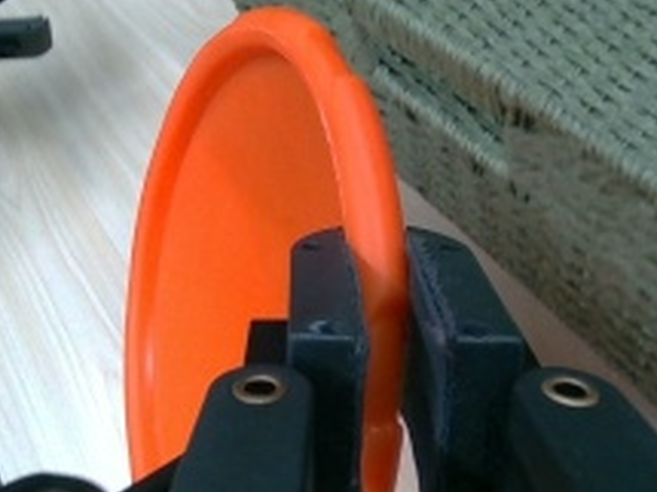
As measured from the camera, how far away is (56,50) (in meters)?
0.48

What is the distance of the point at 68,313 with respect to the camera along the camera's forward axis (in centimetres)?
36.0

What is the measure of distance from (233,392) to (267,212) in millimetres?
126

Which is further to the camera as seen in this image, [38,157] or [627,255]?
[38,157]

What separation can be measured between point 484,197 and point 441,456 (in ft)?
0.67

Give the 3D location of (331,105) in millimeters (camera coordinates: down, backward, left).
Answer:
(-24, -112, 0)

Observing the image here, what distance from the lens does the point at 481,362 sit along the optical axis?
7.6 cm

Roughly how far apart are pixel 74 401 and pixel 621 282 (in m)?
0.26

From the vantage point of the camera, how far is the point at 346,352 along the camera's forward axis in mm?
77

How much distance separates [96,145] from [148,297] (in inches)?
8.60

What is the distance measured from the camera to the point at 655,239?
0.19 meters

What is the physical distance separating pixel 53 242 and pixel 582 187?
303 millimetres

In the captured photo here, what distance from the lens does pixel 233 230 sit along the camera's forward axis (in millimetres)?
205

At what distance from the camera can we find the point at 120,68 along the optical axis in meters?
0.45

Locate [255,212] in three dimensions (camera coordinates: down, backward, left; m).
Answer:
(-0.010, -0.198, 0.022)

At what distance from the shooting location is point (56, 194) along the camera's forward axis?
408 millimetres

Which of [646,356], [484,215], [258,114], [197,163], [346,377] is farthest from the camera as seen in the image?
[484,215]

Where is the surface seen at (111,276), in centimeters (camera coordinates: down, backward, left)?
(1.7, -36.5, 12.1)

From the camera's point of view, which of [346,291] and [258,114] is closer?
[346,291]

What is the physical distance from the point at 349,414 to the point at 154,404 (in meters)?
0.17

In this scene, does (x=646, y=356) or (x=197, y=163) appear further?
(x=646, y=356)

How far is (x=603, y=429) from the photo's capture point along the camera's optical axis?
6.5cm

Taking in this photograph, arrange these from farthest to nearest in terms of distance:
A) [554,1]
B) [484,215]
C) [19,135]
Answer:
1. [19,135]
2. [554,1]
3. [484,215]
